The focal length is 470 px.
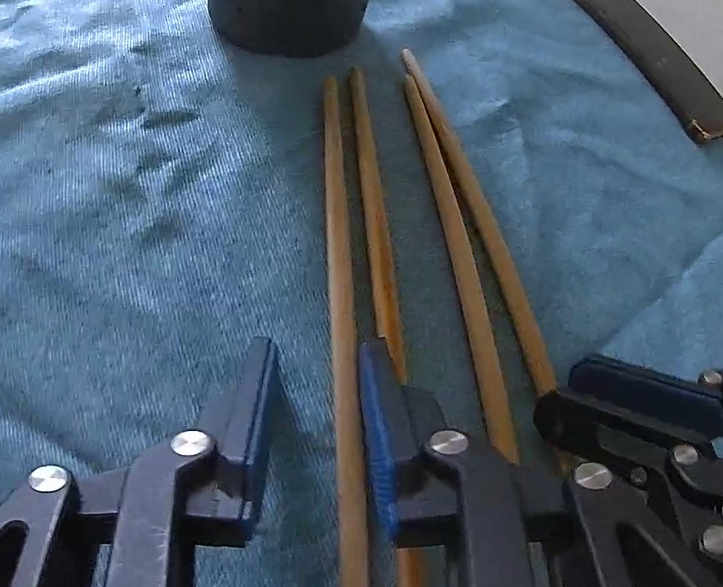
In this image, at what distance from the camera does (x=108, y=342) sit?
0.12 metres

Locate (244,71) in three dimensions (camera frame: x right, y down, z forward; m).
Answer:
(-0.047, -0.091, 0.174)

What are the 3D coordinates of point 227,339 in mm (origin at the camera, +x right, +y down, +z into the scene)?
(-38, 14, 131)

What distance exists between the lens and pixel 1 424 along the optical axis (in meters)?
0.10

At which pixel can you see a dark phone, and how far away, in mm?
(656, 64), 255 mm

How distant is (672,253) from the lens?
18.8 centimetres

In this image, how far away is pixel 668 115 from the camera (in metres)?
0.24

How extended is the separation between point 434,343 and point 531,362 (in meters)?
0.03

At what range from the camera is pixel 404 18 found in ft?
0.70

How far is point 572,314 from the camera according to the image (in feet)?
0.53

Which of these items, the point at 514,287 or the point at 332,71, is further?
the point at 332,71

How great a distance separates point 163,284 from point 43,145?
0.08 meters

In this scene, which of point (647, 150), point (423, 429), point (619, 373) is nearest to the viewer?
point (423, 429)

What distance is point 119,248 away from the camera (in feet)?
0.44

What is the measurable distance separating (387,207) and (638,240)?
0.12 metres

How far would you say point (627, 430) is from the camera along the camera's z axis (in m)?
0.11

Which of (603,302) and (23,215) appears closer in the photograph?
(23,215)

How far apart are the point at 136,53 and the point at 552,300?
0.637 ft
